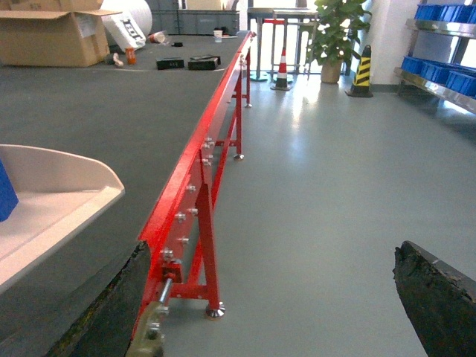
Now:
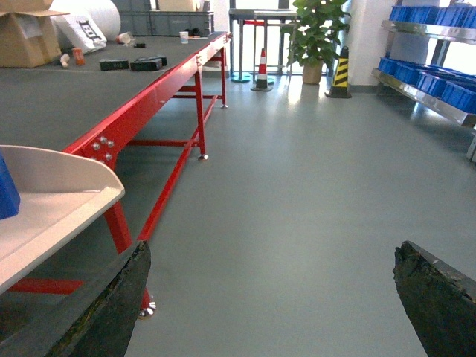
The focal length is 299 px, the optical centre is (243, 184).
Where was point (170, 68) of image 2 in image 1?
[227, 67]
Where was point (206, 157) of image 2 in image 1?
[242, 156]
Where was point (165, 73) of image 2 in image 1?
[226, 72]
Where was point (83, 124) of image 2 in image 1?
[177, 124]
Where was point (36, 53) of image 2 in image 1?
[90, 52]
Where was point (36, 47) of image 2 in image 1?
[90, 46]
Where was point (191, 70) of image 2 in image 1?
[239, 69]
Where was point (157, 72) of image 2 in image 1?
[216, 71]
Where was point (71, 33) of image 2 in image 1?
[116, 31]
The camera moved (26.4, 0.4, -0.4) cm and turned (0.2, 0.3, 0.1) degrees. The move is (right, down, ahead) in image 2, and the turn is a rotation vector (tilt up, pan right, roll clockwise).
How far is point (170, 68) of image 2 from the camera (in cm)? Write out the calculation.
Match in image 1: (227, 67)
Lens distortion: small
With the camera's turn undone = (227, 67) rotated by (-0.2, -0.3, -0.1) degrees = (225, 68)
Parallax in x = 225 − 170 = 55 px
Pixels from centre = 225 − 243 = -18 px
Depth = (focal length × move right − pixels from centre × move ahead) ÷ parallax = (299 × 26.4 − (-18) × (-0.4)) ÷ 55 = (7893.6 − 7.2) ÷ 55 = 7886.4 ÷ 55 = 143.4 cm
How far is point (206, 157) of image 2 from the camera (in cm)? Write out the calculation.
Match in image 1: (242, 156)
Lens distortion: small
With the camera's turn undone = (242, 156) rotated by (-0.2, -0.3, -0.1) degrees = (240, 157)
Parallax in x = 240 − 206 = 34 px
Pixels from centre = 240 − 243 = -3 px
Depth = (focal length × move right − pixels from centre × move ahead) ÷ parallax = (299 × 26.4 − (-3) × (-0.4)) ÷ 34 = (7893.6 − 1.2) ÷ 34 = 7892.4 ÷ 34 = 232.1 cm
